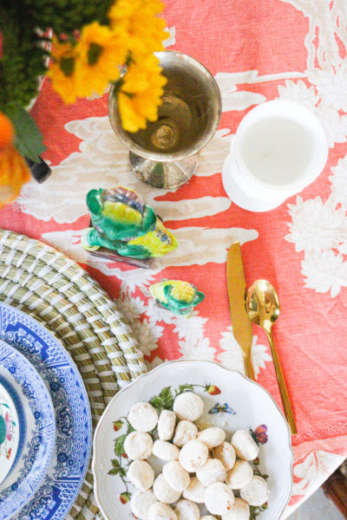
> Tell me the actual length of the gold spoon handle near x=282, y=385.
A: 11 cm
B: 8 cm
A
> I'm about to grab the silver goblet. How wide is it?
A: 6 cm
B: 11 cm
B
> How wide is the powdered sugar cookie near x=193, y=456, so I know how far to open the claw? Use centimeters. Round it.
3 cm.
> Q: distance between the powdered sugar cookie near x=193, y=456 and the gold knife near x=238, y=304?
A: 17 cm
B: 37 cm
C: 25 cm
A
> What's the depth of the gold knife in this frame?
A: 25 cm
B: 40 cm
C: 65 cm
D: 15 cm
C
